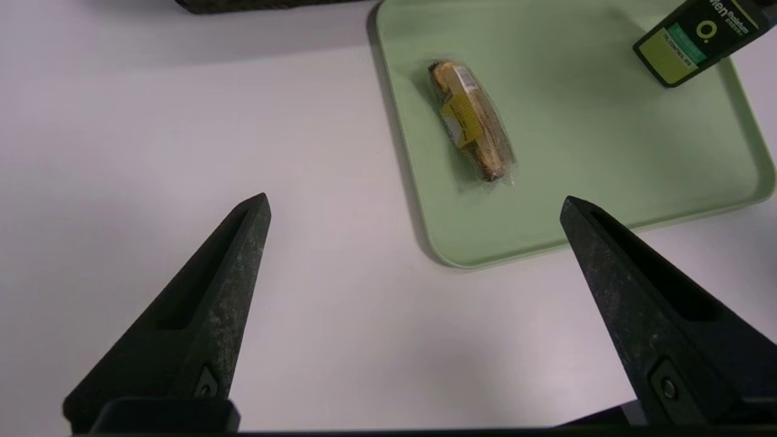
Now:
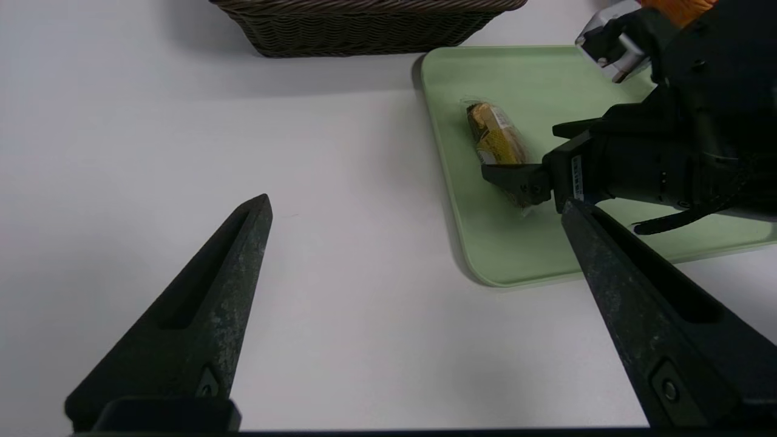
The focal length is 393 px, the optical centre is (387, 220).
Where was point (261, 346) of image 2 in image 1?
hidden
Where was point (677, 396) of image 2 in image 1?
on the gripper
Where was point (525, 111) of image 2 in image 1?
[496, 67]
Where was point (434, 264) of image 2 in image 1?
[393, 246]
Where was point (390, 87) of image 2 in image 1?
[342, 44]
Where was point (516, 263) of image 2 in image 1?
[482, 241]
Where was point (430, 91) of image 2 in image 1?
[386, 48]
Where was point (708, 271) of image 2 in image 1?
[684, 237]
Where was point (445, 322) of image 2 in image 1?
[406, 308]
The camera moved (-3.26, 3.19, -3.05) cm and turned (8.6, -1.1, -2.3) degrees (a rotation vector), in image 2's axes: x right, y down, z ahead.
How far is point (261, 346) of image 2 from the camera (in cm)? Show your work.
Same point in image 1: hidden, so can't triangulate
Depth ≈ 30.9 cm
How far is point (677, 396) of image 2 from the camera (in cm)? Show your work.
Same point in image 1: it moves with the camera, so can't triangulate
Depth ≈ 7.6 cm
